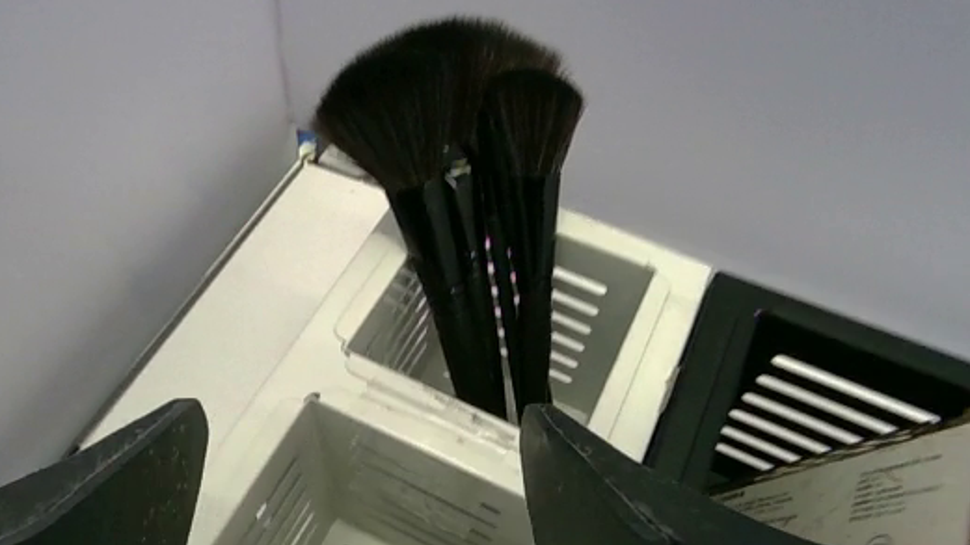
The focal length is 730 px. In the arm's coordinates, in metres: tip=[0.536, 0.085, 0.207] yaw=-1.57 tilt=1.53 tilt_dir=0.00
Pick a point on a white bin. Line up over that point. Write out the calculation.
White bin: pixel (276, 529)
Spot straight below the gripper: (367, 518)
Offset right in the picture ≈ -0.028 m
Offset up in the picture ≈ 0.010 m
Picture right, in the arm's axes = (cos(yaw), sin(yaw)) = (cos(-1.57), sin(-1.57)) = (0.001, -1.000)
Picture up, in the arm's axes = (-sin(yaw), cos(yaw)) = (1.000, 0.001)
Move = offset right × picture right + offset up × picture up = -0.028 × (0.001, -1.000) + 0.010 × (1.000, 0.001) = (0.010, 0.028) m
Goal = tip + move = (0.536, 0.085) + (0.010, 0.028) = (0.546, 0.113) m
Length of the move = √(0.010² + 0.028²) = 0.030 m
Already lined up (within 0.02 m)? 0.030 ≥ 0.02, so no
